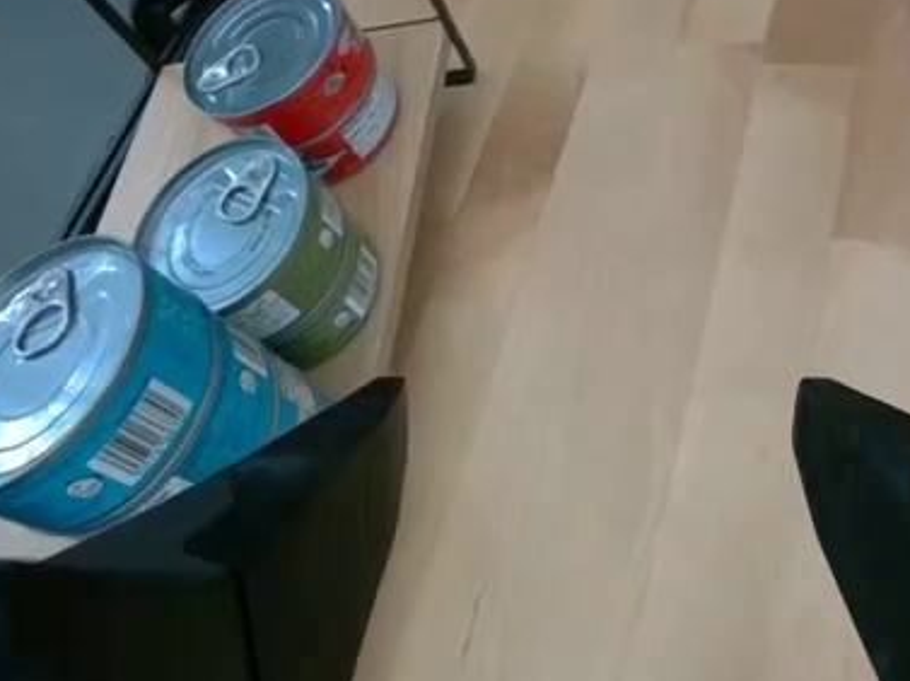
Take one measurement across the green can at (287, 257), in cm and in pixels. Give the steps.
Physical size ~ 10.2 cm
Endpoints: (176, 173), (365, 316)
Apparent size = sqrt((365 - 176)**2 + (316 - 173)**2) = 237 px
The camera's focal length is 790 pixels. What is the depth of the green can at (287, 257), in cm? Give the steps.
Distance = focal length * physical size / apparent size = 790 * 10.2 / 237 = 34.0 cm
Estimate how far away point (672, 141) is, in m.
0.398
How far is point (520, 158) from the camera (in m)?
0.423
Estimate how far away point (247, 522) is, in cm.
6.6
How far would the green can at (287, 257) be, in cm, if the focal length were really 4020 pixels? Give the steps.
Distance = focal length * physical size / apparent size = 4020 * 10.2 / 237 = 173.0 cm
